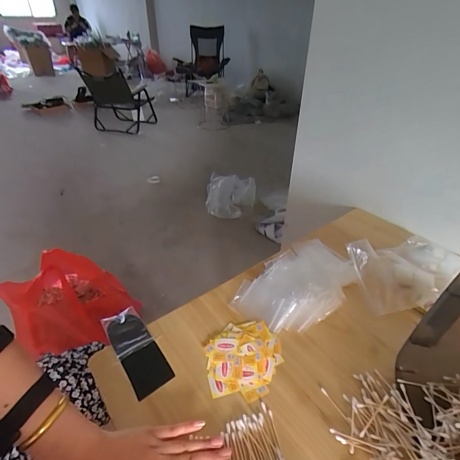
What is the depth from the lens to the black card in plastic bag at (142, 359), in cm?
52.6
